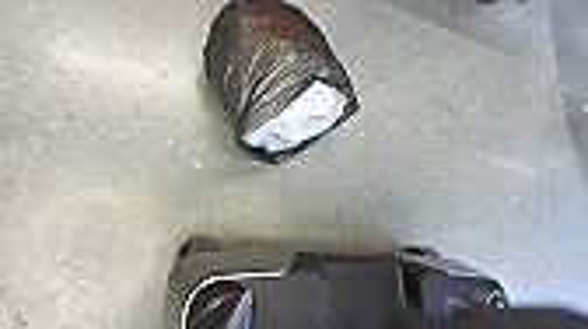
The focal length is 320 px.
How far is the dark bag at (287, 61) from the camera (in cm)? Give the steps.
Real span ≈ 23.2 cm
Opposite edges: (226, 101), (324, 39)
Apparent span = √((324 - 226)² + (101 - 39)²) = 116 px
Depth = focal length × real span / apparent span = 320 × 23.2 / 116 = 64.0 cm
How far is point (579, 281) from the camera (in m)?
1.270
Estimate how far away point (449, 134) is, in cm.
106.7
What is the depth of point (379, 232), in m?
0.914
